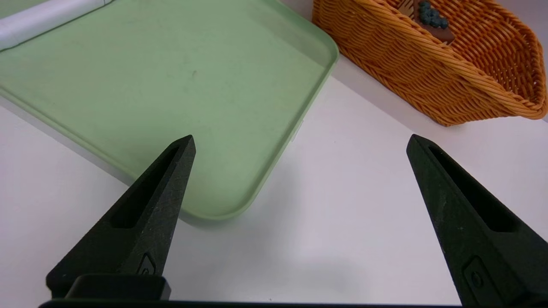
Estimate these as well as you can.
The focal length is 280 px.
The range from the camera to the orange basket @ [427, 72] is 0.299 meters.
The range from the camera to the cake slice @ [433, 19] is 0.337 meters.
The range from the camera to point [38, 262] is 0.162 meters.
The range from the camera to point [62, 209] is 0.177 meters.
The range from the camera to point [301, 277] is 0.209 meters.
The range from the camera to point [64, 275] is 0.058 meters.
